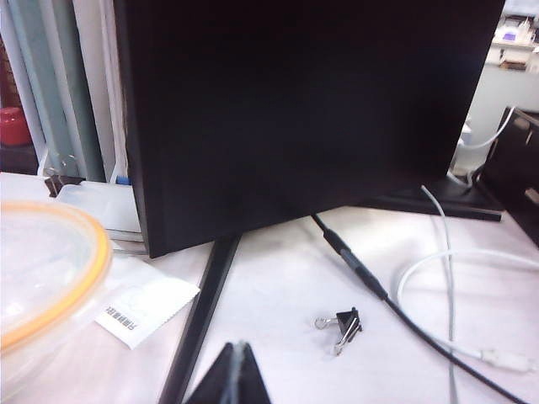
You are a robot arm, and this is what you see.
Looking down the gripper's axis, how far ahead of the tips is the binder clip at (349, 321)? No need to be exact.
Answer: around 15 cm
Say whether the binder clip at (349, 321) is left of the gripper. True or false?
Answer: false
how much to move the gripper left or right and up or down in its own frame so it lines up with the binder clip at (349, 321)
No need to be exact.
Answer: right by 6 cm / down by 14 cm
